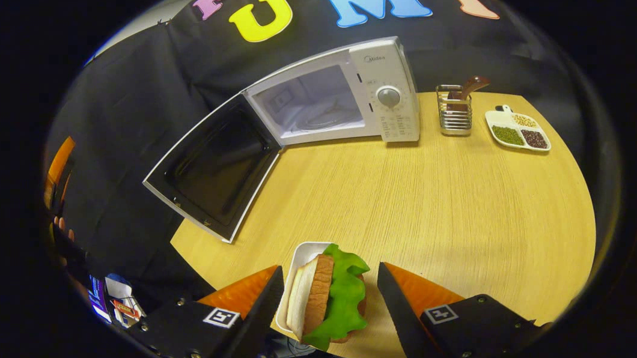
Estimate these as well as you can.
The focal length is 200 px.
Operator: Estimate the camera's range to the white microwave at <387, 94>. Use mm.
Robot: 296
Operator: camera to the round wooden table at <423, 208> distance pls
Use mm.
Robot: 262
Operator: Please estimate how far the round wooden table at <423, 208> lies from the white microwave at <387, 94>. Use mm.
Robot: 231
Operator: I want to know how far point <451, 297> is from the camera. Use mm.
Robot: 71
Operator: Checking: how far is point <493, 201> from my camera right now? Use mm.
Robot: 203
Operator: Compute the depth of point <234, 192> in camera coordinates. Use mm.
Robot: 415
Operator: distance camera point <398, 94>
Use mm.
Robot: 289
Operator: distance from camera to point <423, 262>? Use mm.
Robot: 205
